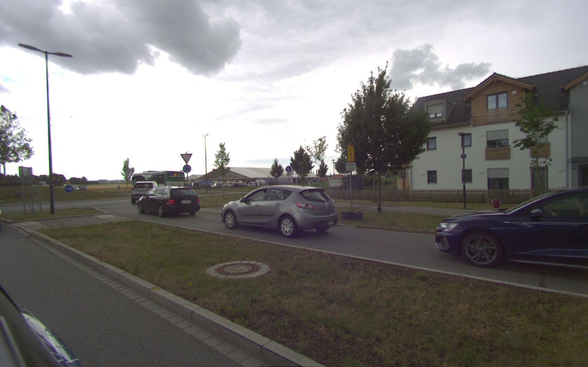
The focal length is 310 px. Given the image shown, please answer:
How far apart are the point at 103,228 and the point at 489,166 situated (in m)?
26.0

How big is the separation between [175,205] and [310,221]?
796cm

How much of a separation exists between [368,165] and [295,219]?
719 centimetres

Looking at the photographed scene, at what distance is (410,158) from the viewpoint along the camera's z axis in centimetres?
1423

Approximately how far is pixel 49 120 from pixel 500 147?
29.7 m

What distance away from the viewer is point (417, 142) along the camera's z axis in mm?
14261

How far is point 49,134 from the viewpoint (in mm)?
15718

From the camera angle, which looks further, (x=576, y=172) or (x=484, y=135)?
(x=484, y=135)

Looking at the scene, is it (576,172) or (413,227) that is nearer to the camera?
(413,227)

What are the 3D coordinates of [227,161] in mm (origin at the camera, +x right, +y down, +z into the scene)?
(-6101, -1955, 30057)

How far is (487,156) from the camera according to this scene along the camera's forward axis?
24051mm

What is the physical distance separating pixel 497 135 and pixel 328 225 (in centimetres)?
2200

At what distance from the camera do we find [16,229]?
459 inches

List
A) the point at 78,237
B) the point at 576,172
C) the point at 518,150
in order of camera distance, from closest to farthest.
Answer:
the point at 78,237, the point at 576,172, the point at 518,150

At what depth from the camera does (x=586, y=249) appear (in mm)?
4496

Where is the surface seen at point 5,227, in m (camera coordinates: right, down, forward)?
(-11.13, 1.74, 12.00)

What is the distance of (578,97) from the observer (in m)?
20.5

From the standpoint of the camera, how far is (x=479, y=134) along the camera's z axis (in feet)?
80.2

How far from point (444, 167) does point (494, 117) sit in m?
5.16

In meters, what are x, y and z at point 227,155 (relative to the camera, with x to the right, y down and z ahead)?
(-6.16, -2.60, 30.19)

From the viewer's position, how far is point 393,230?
974cm

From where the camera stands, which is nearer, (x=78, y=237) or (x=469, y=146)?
(x=78, y=237)

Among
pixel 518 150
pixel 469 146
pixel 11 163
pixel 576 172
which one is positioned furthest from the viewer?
pixel 11 163
